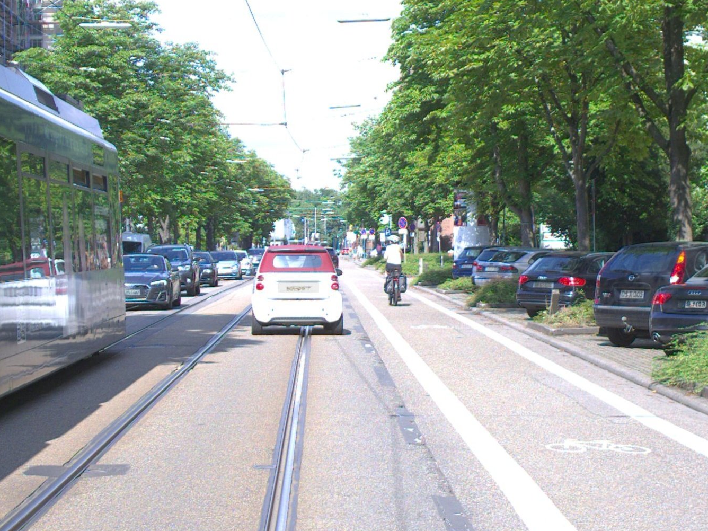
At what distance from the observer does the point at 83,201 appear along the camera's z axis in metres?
19.8

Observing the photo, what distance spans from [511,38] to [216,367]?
993 inches

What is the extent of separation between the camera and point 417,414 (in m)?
16.7

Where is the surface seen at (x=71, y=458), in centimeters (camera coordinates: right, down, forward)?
(-205, 139, 1313)

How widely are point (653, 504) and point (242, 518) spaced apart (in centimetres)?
263

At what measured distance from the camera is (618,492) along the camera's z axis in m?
11.6

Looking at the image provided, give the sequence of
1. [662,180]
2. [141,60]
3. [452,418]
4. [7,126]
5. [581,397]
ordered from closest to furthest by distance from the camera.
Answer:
1. [7,126]
2. [452,418]
3. [581,397]
4. [662,180]
5. [141,60]

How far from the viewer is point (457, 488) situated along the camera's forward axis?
11.6 m

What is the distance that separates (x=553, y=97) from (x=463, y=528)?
135ft

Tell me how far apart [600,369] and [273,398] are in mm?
6662

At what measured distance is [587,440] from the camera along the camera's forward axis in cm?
1473

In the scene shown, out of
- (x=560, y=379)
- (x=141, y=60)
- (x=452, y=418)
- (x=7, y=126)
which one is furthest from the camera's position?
(x=141, y=60)

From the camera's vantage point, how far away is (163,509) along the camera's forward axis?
10602mm

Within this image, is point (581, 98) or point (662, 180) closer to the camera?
point (581, 98)

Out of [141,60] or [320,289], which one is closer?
[320,289]

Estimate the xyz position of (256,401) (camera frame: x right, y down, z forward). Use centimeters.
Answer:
(-95, 132, 1774)

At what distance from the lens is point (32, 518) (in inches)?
408

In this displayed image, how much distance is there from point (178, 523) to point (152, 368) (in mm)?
12787

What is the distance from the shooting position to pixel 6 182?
601 inches

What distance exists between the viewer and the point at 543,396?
62.5ft

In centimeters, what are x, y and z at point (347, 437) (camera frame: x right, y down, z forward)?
(-5, 137, 1453)

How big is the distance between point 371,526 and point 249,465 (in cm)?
278
